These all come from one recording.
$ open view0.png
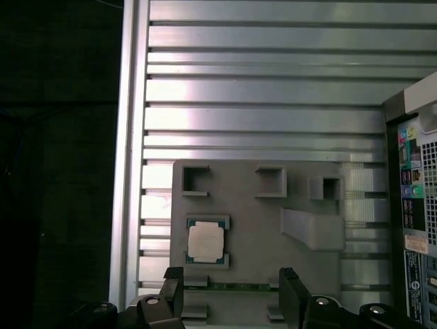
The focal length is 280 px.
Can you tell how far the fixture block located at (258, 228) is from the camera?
36.5 cm
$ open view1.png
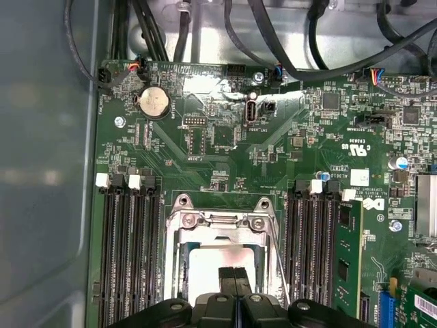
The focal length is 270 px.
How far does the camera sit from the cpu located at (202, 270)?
17.6 cm
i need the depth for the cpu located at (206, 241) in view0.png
34.8 cm
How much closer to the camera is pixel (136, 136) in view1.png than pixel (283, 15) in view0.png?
21.7 cm
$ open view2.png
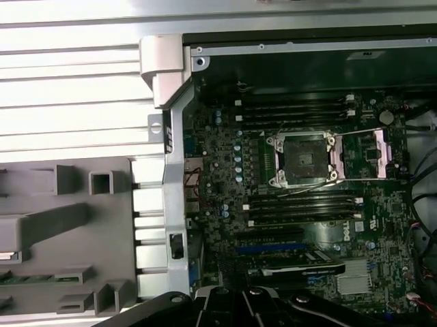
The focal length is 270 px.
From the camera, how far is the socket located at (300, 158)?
36.2 cm
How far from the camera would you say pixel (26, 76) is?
38.2 cm
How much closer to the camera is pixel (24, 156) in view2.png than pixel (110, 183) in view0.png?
83.7 cm
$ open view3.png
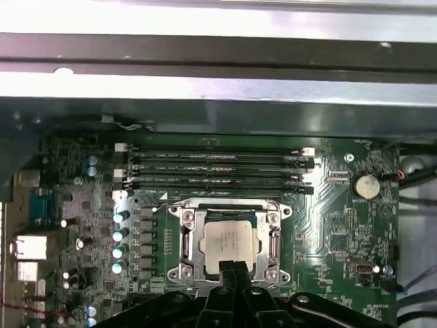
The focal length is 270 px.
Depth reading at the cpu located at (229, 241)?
21.8 cm
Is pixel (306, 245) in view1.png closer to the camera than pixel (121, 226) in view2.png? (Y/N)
Y
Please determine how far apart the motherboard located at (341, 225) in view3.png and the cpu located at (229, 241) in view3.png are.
9.6 cm
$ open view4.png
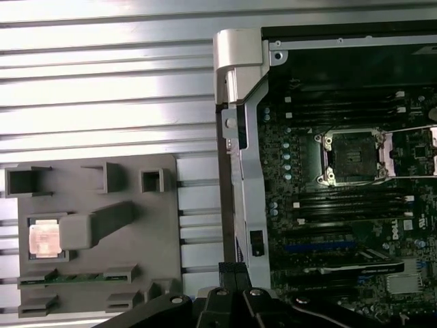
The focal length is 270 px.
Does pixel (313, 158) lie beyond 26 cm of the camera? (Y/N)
Y
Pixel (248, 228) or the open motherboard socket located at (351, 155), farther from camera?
the open motherboard socket located at (351, 155)
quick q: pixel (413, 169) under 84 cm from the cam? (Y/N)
Y
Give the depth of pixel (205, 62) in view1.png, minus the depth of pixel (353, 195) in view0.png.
-17.4 cm
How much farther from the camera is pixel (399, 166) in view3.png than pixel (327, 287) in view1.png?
4.5 cm
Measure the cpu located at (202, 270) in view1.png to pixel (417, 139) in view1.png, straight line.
17.4 cm
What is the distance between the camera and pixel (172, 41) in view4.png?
38.3 cm
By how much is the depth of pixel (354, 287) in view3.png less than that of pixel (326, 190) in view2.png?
13.4 cm
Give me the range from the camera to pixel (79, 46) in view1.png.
16.5 cm
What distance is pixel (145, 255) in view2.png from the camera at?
37.6 cm
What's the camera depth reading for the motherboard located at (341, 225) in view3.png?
22.8 cm
